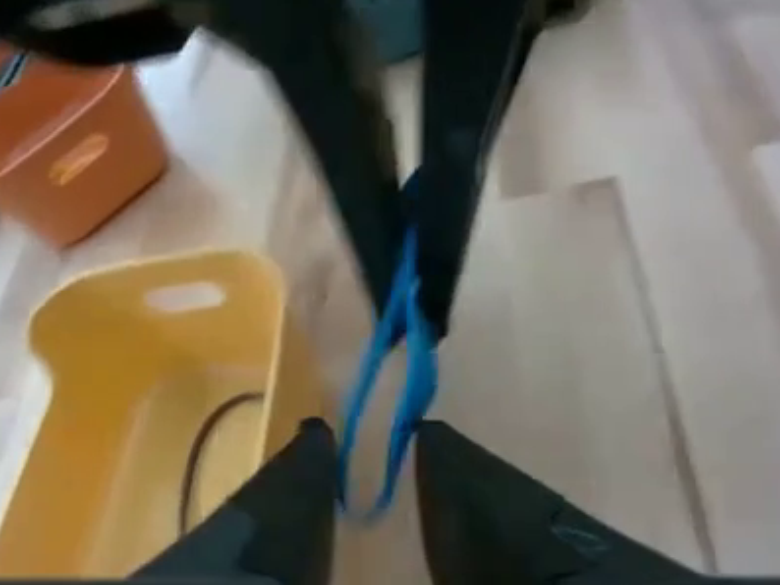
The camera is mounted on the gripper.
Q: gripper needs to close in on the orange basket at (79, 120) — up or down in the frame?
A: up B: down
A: A: up
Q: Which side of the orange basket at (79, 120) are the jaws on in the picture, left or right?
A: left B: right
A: B: right
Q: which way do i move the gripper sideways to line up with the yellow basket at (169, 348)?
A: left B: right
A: A: left
